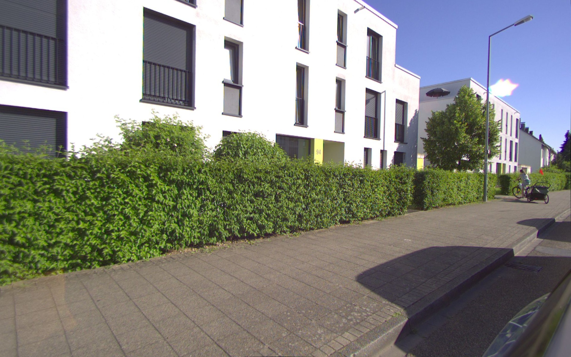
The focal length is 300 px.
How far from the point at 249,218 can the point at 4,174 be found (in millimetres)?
3618

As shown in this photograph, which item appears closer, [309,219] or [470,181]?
[309,219]

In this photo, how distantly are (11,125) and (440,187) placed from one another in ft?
43.3

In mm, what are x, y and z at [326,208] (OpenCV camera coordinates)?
(1044, 757, 6956)

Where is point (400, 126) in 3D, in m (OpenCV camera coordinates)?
(6.93, -2.69, 17.18)

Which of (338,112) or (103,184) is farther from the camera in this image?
(338,112)

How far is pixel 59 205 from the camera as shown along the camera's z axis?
3692mm

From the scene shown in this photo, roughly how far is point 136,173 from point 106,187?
423 millimetres

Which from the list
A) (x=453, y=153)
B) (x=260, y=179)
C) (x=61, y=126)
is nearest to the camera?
(x=260, y=179)

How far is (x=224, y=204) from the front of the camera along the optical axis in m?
5.31

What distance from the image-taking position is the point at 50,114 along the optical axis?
6.59 meters

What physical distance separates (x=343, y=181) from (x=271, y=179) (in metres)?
2.27

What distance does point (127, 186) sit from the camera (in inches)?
166

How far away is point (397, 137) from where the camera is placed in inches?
663

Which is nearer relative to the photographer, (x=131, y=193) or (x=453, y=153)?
(x=131, y=193)

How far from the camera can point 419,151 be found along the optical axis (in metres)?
21.7

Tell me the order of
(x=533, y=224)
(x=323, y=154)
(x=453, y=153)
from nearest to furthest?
(x=533, y=224)
(x=323, y=154)
(x=453, y=153)

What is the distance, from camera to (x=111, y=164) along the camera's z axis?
4.05 metres

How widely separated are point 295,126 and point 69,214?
8.54m

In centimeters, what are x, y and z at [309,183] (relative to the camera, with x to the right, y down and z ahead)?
(62, 19, 662)

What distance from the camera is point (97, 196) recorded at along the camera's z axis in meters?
3.99

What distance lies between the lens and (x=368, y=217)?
8672mm

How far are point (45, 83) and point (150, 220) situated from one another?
4502 millimetres
